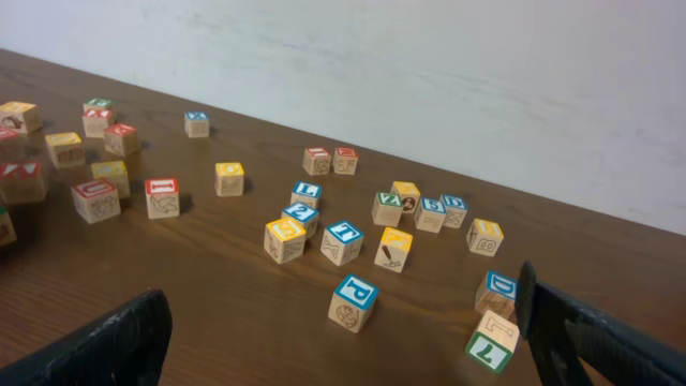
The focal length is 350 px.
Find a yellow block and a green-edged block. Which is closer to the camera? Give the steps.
Yellow block: at (397, 239), depth ≈ 36.1 cm
Green-edged block: at (485, 350), depth ≈ 28.5 cm
Compare the depths: 28.5 < 36.1
Closer: green-edged block
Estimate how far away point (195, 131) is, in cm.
53.0
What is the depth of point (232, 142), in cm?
54.6
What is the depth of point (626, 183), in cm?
56.3
